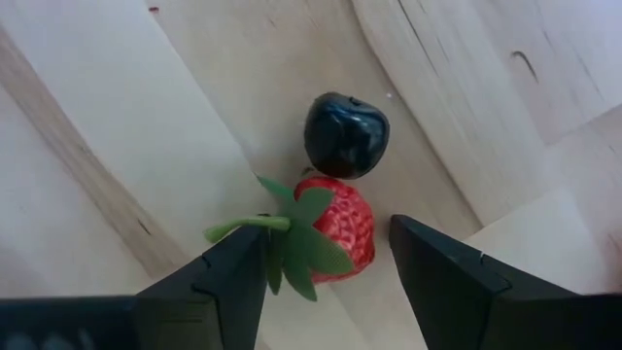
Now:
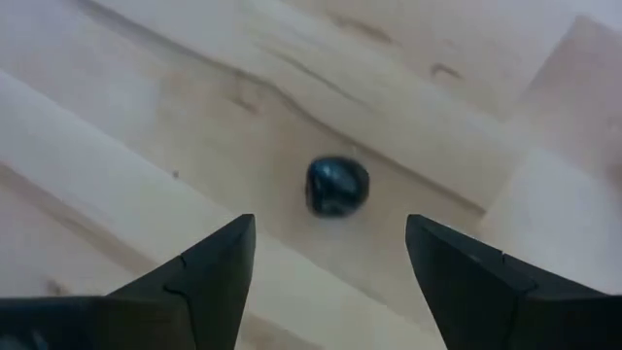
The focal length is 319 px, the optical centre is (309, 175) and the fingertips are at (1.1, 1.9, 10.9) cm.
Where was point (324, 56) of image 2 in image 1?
out of view
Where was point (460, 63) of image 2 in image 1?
[541, 63]
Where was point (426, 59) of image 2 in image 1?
[513, 41]
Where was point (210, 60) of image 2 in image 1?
out of view
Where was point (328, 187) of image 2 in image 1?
[350, 129]
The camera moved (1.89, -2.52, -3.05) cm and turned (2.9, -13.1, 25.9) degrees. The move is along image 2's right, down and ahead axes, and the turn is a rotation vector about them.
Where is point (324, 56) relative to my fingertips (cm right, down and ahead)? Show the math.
In image 1: out of view, so can't triangulate
Depth ≈ 12.9 cm
Right of the camera = (x − centre x) × depth ÷ focal length = (324 − 309) × 12.9 ÷ 319 = 0.6 cm
Down from the camera = (y − centre y) × depth ÷ focal length = (56 − 175) × 12.9 ÷ 319 = -4.8 cm
From the fingertips = (right, down, depth) − fingertips = (0.6, -4.8, 12.9) − (1.1, 1.9, 10.9) = (-0.5, -6.7, 2.0) cm
Between the fingers? no
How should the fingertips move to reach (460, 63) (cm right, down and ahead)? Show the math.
In image 1: (541, 63)
Lens distortion: small
With the camera's turn undone = (541, 63) rotated by (-2.9, 13.1, -25.9) degrees = (576, -62)
Shift in y = -62 − 63 = -125 px
Pixels from centre = -62 − 175 = -237 px
Depth = (focal length × move down − pixels from centre × move ahead) ÷ shift = (319 × (-2.52) − (-237) × (-3.05)) ÷ (-125) = (-803.88 − 722.85) ÷ (-125) = -1526.73 ÷ (-125) = 12.2 cm
Right of the camera = (x − centre x) × depth ÷ focal length = (460 − 309) × 12.2 ÷ 319 = 5.8 cm
Down from the camera = (y − centre y) × depth ÷ focal length = (63 − 175) × 12.2 ÷ 319 = -4.3 cm
From the fingertips = (right, down, depth) − fingertips = (5.8, -4.3, 12.2) − (1.1, 1.9, 10.9) = (4.7, -6.2, 1.3) cm
Between the fingers? no
